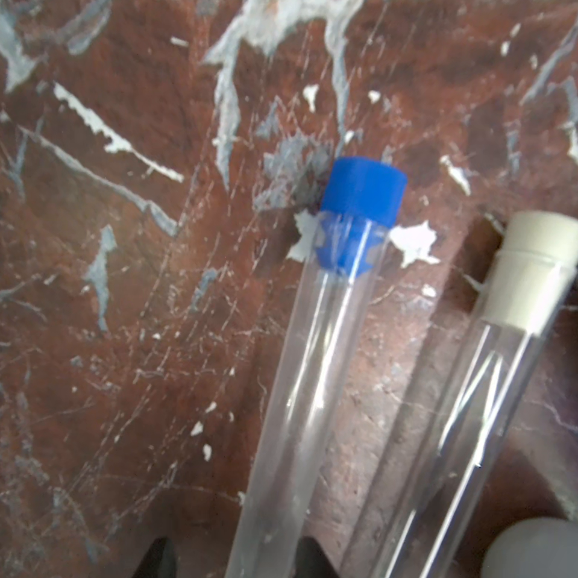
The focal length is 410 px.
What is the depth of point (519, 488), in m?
0.104
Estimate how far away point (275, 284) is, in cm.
9.5
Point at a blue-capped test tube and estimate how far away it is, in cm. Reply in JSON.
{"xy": [366, 185], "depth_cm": 7.9}
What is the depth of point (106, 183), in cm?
9.0
